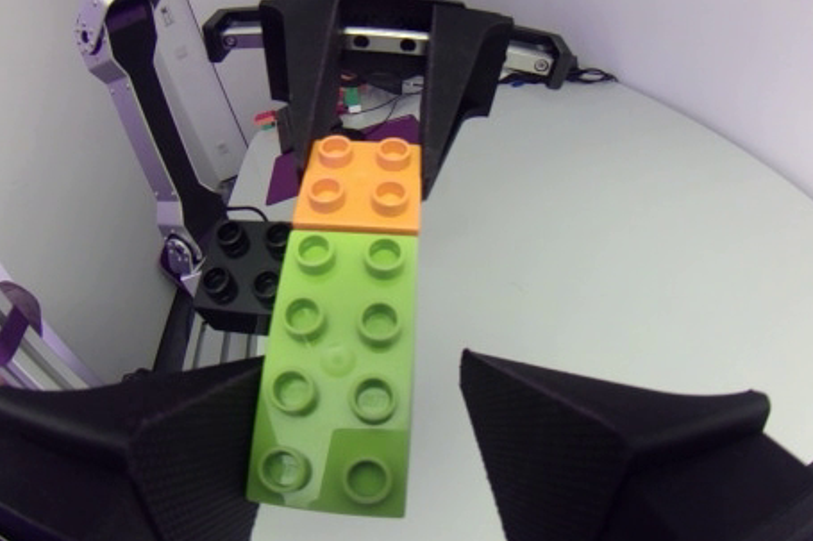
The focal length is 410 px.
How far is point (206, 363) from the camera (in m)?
0.413
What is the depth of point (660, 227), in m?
0.441
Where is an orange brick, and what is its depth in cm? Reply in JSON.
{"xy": [358, 197], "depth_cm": 10.0}
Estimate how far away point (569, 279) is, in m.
0.426
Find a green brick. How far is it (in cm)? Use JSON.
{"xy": [335, 402], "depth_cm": 8.1}
